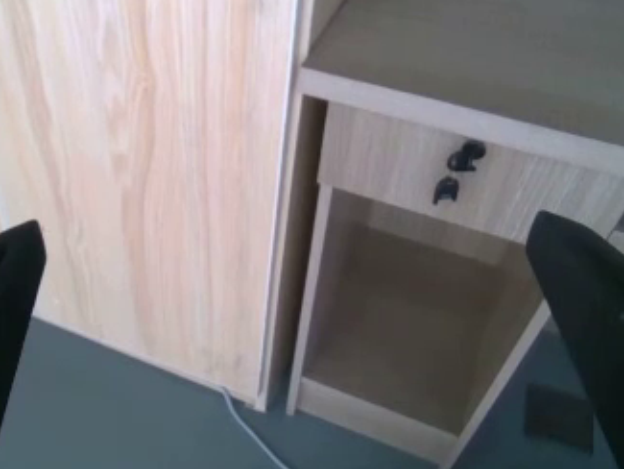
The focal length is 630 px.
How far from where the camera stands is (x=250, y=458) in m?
1.036

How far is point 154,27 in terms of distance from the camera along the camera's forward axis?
62.4cm

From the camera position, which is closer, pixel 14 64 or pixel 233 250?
pixel 14 64

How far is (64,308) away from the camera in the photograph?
1021mm

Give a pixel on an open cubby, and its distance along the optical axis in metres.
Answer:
(417, 323), 1.121 metres

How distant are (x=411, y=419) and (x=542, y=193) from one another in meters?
0.493

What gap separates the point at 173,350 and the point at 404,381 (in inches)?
14.94

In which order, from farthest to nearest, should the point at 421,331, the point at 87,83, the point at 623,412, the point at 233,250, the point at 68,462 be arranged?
the point at 421,331 > the point at 68,462 > the point at 233,250 > the point at 87,83 > the point at 623,412

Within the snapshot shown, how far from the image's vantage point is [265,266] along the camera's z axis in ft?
2.653

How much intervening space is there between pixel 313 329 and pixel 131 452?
1.232ft

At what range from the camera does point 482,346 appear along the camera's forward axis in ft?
3.403

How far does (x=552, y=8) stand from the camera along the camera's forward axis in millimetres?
736

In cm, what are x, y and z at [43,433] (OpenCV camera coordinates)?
(-45.6, 33.9, 100.4)

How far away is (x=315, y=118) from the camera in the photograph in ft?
2.306

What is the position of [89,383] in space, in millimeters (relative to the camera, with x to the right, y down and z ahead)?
(-399, 269, 1076)

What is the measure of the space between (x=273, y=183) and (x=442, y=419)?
0.519m

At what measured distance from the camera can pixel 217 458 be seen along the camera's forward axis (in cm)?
102.8

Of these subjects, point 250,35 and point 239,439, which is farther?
point 239,439
